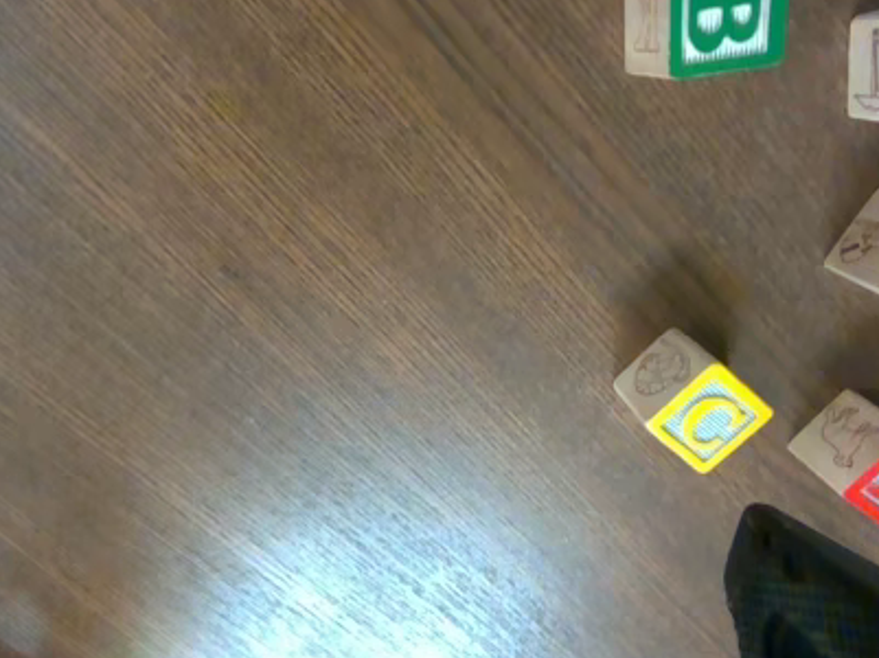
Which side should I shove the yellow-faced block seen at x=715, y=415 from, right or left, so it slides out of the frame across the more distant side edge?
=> right
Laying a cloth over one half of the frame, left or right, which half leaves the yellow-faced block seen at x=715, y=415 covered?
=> right
